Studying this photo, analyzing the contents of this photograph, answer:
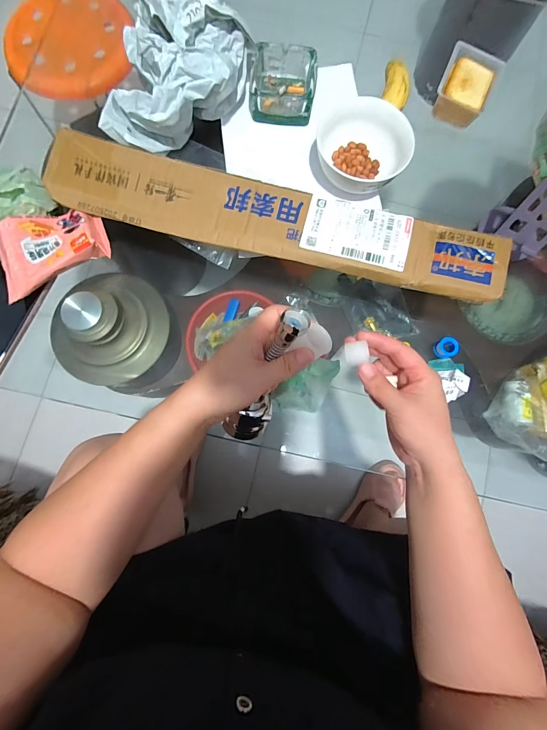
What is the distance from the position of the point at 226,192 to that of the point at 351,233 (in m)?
0.16

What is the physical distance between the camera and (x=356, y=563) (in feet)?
1.30

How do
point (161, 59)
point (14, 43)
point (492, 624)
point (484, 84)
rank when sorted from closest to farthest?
point (492, 624), point (161, 59), point (484, 84), point (14, 43)

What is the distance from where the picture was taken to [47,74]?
63.2 cm

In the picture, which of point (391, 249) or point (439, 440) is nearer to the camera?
point (439, 440)

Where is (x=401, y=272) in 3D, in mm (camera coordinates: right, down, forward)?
(155, -112, 383)

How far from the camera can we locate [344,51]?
1026 mm

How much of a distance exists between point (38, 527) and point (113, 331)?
25.4cm

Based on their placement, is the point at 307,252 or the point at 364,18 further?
the point at 364,18

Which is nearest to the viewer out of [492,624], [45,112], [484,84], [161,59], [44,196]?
[492,624]

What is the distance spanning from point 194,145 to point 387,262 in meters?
0.33

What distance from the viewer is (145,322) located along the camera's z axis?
476 millimetres

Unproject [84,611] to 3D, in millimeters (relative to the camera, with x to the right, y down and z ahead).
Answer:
(-164, 214, 275)

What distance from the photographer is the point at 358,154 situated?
0.44m

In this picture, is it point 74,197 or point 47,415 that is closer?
point 74,197

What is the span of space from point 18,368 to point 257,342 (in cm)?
75.7

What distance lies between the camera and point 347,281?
1.966ft

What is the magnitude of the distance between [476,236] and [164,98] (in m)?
0.40

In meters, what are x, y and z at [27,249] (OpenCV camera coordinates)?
(-0.294, -0.138, 0.379)

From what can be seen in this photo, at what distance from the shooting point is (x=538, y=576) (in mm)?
1094

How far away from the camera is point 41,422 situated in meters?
0.82

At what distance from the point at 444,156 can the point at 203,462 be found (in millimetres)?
1089

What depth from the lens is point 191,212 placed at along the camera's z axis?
39.5 centimetres
